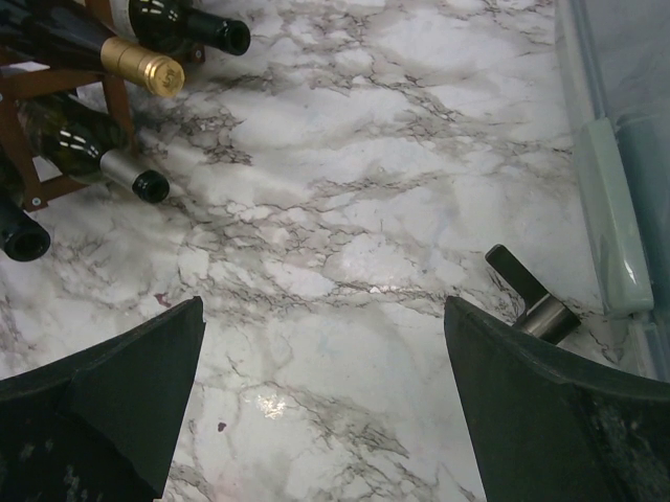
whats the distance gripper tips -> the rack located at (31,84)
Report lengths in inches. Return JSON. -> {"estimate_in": 15.5}
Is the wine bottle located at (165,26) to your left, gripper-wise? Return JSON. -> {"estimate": true}
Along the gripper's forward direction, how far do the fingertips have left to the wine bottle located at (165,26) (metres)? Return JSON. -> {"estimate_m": 0.339}
